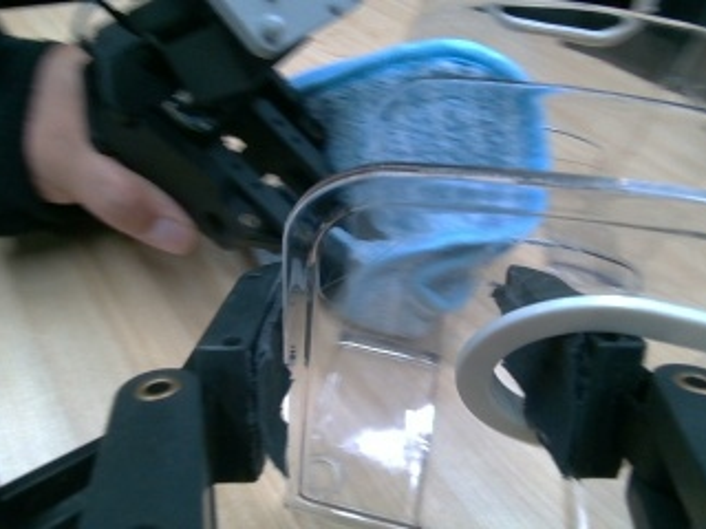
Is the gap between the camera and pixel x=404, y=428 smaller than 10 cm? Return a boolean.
false
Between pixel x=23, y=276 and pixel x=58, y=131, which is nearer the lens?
pixel x=58, y=131
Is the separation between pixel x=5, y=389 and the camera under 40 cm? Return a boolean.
true
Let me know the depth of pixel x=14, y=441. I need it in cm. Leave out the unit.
17.2
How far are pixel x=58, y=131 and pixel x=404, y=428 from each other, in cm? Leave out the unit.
17.4
